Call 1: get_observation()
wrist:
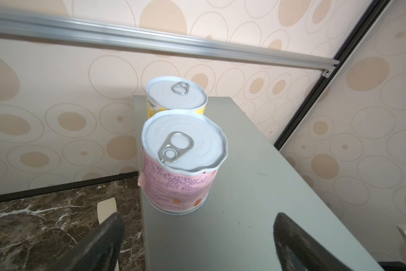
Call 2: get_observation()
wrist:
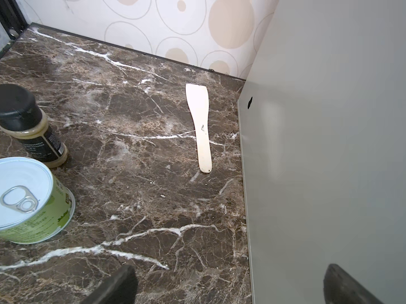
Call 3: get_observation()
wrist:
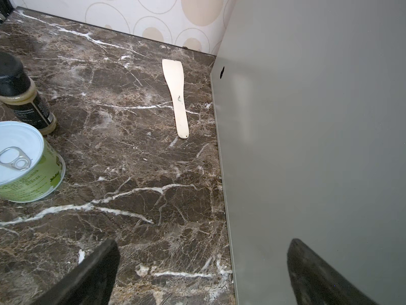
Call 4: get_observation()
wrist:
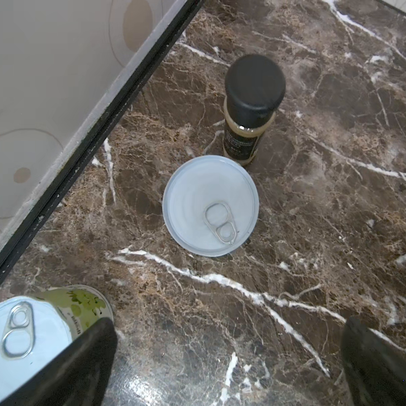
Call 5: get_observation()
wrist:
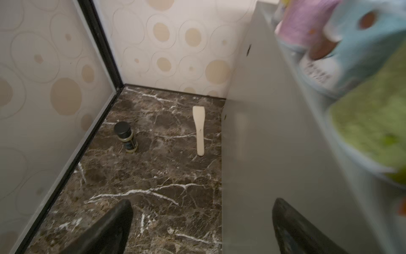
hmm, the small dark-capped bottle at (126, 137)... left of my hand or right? Left for the small dark-capped bottle at (126, 137).
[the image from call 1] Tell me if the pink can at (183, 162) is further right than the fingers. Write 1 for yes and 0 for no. 0
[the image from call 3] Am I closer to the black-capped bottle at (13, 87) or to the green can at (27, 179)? The answer is the green can.
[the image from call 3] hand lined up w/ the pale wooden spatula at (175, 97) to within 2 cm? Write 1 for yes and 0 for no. 0
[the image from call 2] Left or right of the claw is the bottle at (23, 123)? My answer: left.
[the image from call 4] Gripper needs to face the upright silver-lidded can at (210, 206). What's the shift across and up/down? Translate 1.1 cm to the left and 0.5 cm up.
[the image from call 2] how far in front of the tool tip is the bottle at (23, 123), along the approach 13.8 cm along the approach axis.
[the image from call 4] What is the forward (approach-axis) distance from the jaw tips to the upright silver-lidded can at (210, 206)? 10.0 cm more.
